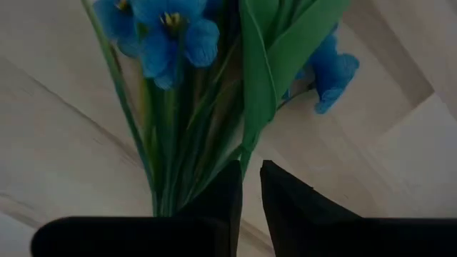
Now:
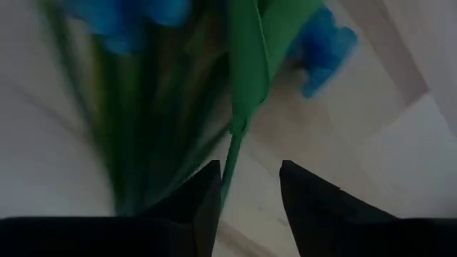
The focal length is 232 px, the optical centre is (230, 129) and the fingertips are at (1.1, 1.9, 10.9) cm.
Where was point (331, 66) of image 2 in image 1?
[340, 86]
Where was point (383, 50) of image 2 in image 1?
[388, 61]
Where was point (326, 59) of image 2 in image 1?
[334, 81]
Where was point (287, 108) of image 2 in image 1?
[302, 122]
